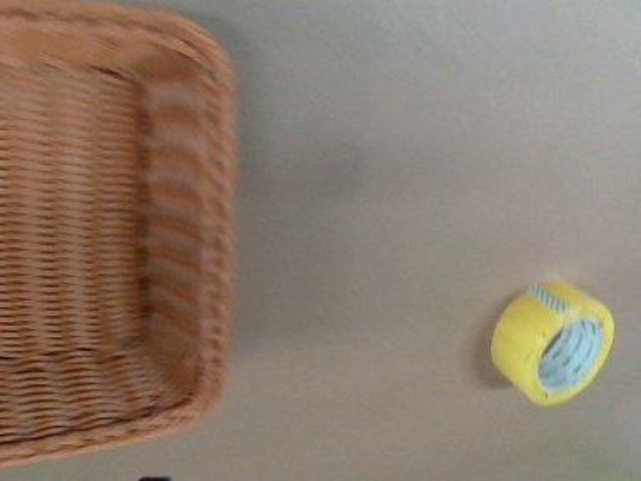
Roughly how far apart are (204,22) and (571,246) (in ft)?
1.260

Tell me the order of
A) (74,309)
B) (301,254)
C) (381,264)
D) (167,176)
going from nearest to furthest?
(167,176) → (74,309) → (301,254) → (381,264)

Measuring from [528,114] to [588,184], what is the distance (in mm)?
108

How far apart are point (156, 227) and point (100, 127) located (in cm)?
6.5

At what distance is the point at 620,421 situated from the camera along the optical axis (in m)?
0.740

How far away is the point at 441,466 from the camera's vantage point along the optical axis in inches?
24.91

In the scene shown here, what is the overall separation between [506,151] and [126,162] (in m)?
0.288

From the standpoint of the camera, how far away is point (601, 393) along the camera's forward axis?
702 millimetres

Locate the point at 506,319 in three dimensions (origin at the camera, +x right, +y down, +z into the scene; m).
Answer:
(0.173, 0.073, 0.582)

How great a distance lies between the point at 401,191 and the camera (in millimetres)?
487

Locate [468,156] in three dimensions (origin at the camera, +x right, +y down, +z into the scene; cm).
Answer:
(11.6, -6.6, 50.0)

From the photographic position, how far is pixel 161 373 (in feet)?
1.397

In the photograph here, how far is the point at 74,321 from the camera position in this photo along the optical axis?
420 millimetres

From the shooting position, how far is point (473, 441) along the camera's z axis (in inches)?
25.12

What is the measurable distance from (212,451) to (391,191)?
0.245m

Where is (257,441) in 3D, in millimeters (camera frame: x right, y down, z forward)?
(-49, 162, 524)

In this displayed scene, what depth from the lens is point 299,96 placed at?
42.8 cm

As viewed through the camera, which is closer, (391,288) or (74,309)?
(74,309)

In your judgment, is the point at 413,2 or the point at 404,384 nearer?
the point at 413,2

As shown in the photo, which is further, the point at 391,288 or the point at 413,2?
the point at 391,288

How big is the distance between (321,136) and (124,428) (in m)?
0.222

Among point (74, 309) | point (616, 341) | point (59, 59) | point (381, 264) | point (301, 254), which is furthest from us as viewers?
point (616, 341)

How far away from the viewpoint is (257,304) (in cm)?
47.5
